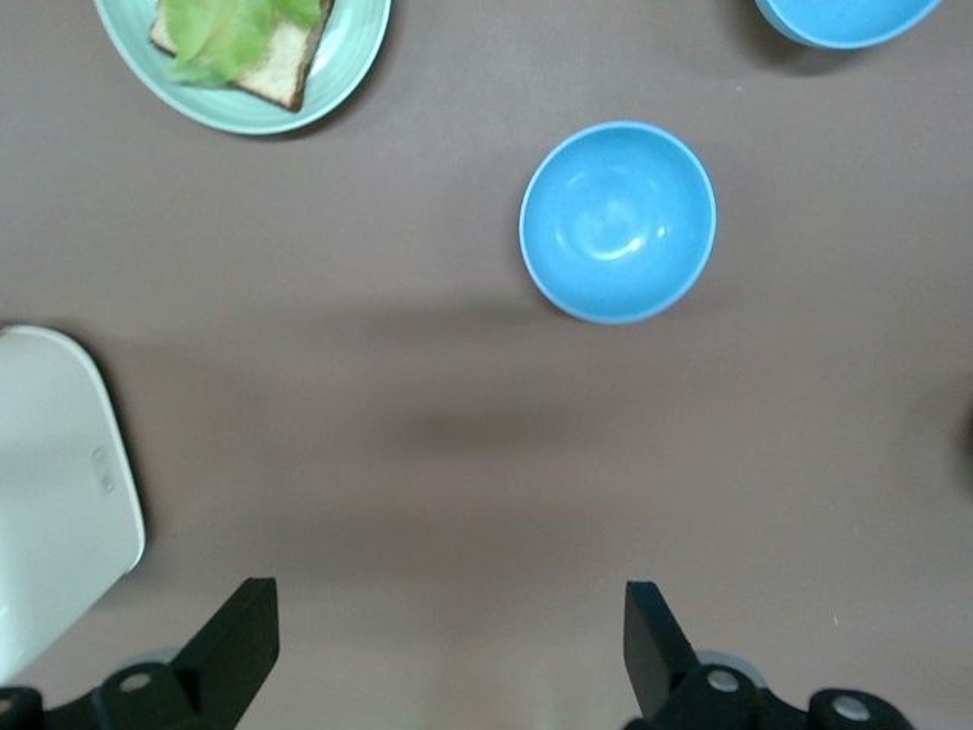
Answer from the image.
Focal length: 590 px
> Aligning with the bowl located at [619, 204]. Lateral correction? Vertical correction in inches? A rough figure will do.
right by 4 in and up by 6 in
> how far is the bowl located at [619, 204] in front of gripper along the direction its pointing
In inches, please. A rough figure will do.
11 in
